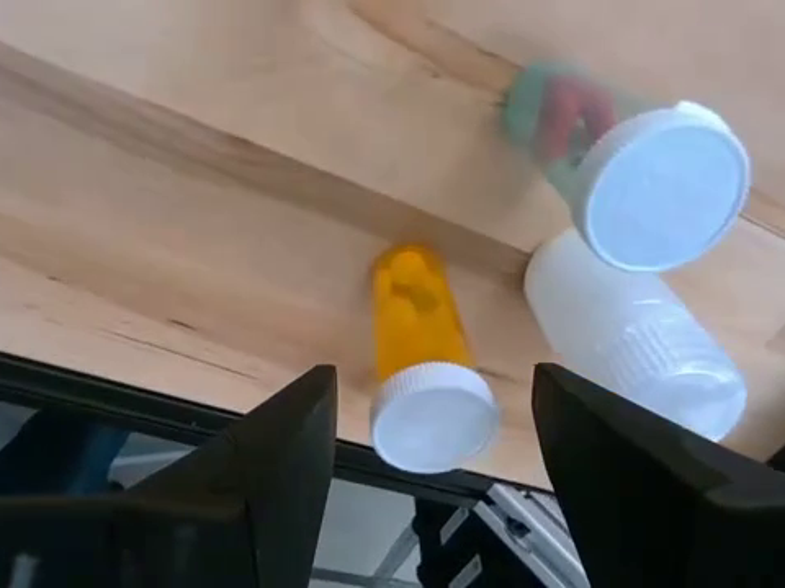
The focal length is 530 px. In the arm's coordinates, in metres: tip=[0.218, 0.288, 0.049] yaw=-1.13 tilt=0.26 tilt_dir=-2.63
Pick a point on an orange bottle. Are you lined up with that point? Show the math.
Orange bottle: at (417, 325)
Going straight down, the gripper lands at: (442, 382)
Offset right in the picture: about -0.004 m
Offset up in the picture: about -0.001 m
Picture right, in the arm's axes = (cos(yaw), sin(yaw)) = (cos(-1.13), sin(-1.13)) = (0.427, -0.904)
Picture up, in the arm's axes = (-sin(yaw), cos(yaw)) = (0.904, 0.427)
Move = offset right * picture right + offset up * picture up = -0.004 * (0.427, -0.904) + (-0.001) * (0.904, 0.427) = (-0.003, 0.003) m
Target = tip + move = (0.218, 0.288) + (-0.003, 0.003) = (0.215, 0.291) m
Length of the move = sqrt((-0.003)^2 + 0.003^2) = 0.004 m
Lined up (within 0.02 m)? 0.004 < 0.02, so yes
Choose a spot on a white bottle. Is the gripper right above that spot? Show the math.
White bottle: at (635, 343)
Going straight down, the gripper lands at: (442, 382)
Offset right in the picture: about 0.045 m
Offset up in the picture: about 0.001 m
Picture right, in the arm's axes = (cos(yaw), sin(yaw)) = (cos(-1.13), sin(-1.13)) = (0.427, -0.904)
Picture up, in the arm's axes = (-sin(yaw), cos(yaw)) = (0.904, 0.427)
Move = offset right * picture right + offset up * picture up = 0.045 * (0.427, -0.904) + 0.001 * (0.904, 0.427) = (0.020, -0.040) m
Target = tip + move = (0.218, 0.288) + (0.020, -0.040) = (0.238, 0.248) m
Length of the move = sqrt(0.020^2 + (-0.040)^2) = 0.045 m
Lined up (within 0.02 m)? 0.045 >= 0.02, so no
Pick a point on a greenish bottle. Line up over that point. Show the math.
Greenish bottle: at (627, 164)
Going straight down, the gripper lands at: (442, 382)
Offset right in the picture: about 0.026 m
Offset up in the picture: about 0.048 m
Picture right, in the arm's axes = (cos(yaw), sin(yaw)) = (cos(-1.13), sin(-1.13)) = (0.427, -0.904)
Picture up, in the arm's axes = (-sin(yaw), cos(yaw)) = (0.904, 0.427)
Move = offset right * picture right + offset up * picture up = 0.026 * (0.427, -0.904) + 0.048 * (0.904, 0.427) = (0.054, -0.003) m
Target = tip + move = (0.218, 0.288) + (0.054, -0.003) = (0.272, 0.285) m
Length of the move = sqrt(0.054^2 + (-0.003)^2) = 0.054 m
Lined up already (within 0.02 m)? 0.054 >= 0.02, so no
